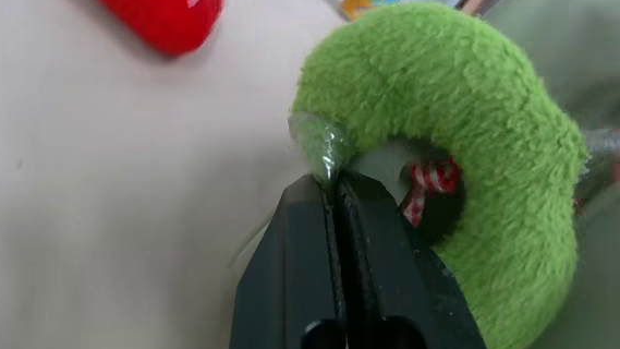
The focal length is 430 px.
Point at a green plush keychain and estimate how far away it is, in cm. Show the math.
Position in the image: (454, 136)
Endpoints: (337, 29), (573, 273)
Span in the image = √((573 - 337)² + (273 - 29)²) = 339 px
Actual span ≈ 7.4 cm
Distance from the camera = focal length × actual span / span in the image = 430 × 7.4 / 339 = 9.4 cm
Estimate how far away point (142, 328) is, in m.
0.136
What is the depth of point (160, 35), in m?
0.232
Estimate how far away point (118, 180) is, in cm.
17.0
